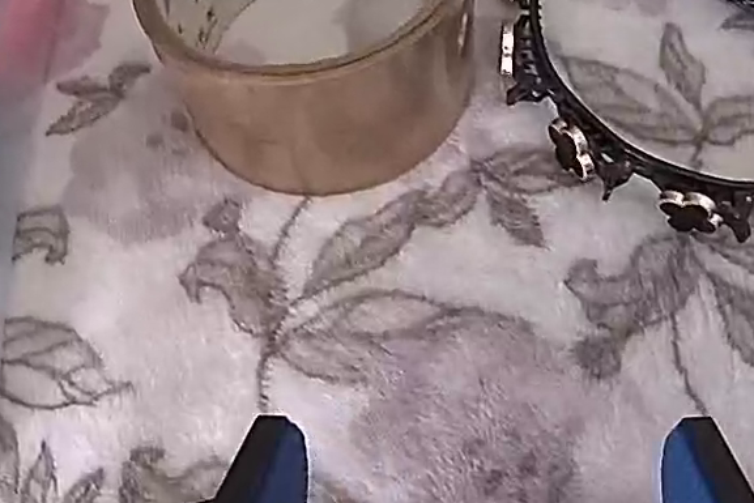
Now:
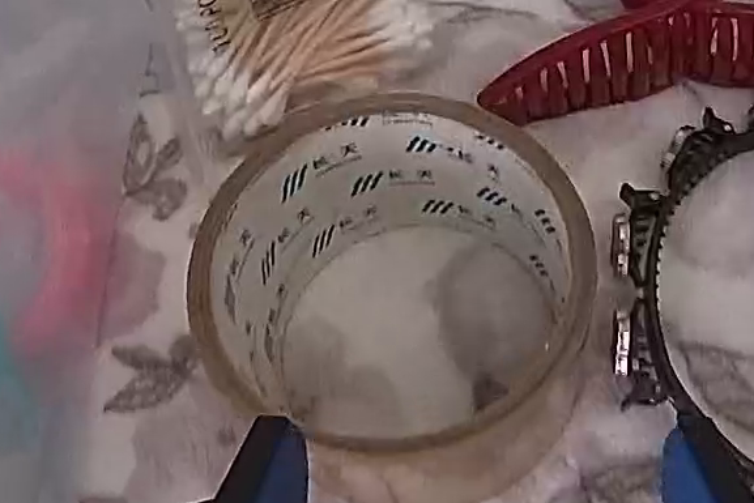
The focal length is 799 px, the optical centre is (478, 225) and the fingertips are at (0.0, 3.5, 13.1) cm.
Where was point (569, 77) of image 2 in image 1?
out of view
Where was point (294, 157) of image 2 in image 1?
out of view
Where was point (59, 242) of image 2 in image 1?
[14, 2]
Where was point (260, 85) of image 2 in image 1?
out of view
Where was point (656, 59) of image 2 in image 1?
out of view
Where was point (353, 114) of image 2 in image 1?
out of view
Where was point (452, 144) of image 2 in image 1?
out of view
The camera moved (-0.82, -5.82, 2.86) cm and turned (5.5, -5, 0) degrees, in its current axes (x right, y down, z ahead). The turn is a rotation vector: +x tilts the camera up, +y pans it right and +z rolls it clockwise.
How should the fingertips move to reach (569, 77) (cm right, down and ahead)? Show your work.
Match in image 1: out of view, so can't triangulate
Estimated depth ~ 22.5 cm
Right of the camera = (x - centre x) * depth / focal length = (569 - 478) * 22.5 / 799 = 2.6 cm
Down from the camera = (y - centre y) * depth / focal length = (77 - 225) * 22.5 / 799 = -4.2 cm
Offset = (right, down, depth) - fingertips = (2.6, -4.2, 22.5) - (0.0, 3.5, 13.1) = (2.6, -7.7, 9.4) cm
Would the fingertips close on that exact spot? no
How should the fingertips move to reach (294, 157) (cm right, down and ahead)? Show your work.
Match in image 1: out of view, so can't triangulate
Estimated depth ~ 18.1 cm
Right of the camera = (x - centre x) * depth / focal length = (294 - 478) * 18.1 / 799 = -4.2 cm
Down from the camera = (y - centre y) * depth / focal length = (157 - 225) * 18.1 / 799 = -1.5 cm
Offset = (right, down, depth) - fingertips = (-4.2, -1.5, 18.1) - (0.0, 3.5, 13.1) = (-4.2, -5.0, 5.0) cm
Would the fingertips close on that exact spot? no
